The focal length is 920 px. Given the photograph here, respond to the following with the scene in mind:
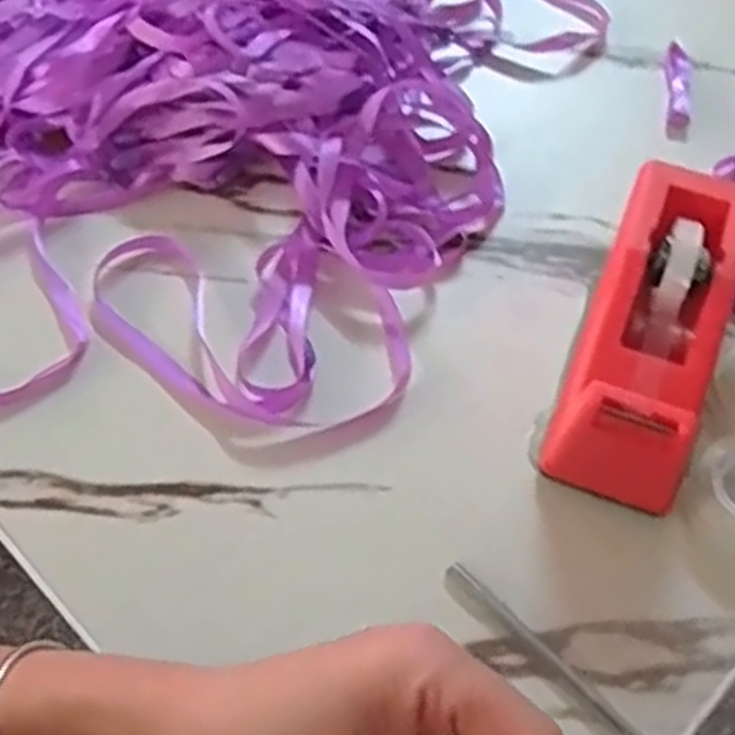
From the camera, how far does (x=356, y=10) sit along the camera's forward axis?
21.58 inches

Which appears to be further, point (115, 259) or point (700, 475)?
point (115, 259)

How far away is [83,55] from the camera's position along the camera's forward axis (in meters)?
0.507

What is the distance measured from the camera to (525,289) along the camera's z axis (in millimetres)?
480

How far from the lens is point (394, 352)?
17.91 inches

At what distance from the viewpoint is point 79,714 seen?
0.830ft

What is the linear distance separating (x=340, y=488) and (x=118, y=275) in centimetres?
16.5

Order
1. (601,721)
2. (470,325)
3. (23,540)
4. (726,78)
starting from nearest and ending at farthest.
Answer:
(601,721) → (23,540) → (470,325) → (726,78)

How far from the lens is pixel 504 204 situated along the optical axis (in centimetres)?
50.2

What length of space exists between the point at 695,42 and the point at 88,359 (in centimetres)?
42.8

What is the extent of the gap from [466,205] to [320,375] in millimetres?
130

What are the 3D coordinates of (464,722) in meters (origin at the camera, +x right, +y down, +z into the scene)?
(0.025, 0.089, 0.234)

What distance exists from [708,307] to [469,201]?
0.490 ft

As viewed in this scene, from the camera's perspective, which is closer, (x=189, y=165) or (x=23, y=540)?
(x=23, y=540)

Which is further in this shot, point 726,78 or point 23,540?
point 726,78

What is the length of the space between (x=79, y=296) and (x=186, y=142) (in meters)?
0.103

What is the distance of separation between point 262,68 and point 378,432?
20.7 cm

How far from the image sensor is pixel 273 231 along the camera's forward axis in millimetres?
495

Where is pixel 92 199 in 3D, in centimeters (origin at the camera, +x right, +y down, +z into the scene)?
(-14.8, -9.1, 50.0)

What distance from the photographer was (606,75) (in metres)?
0.568

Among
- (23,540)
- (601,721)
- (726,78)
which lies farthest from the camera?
(726,78)

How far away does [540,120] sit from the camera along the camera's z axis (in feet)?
1.789

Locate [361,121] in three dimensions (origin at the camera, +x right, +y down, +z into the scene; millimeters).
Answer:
(-3, -134, 498)
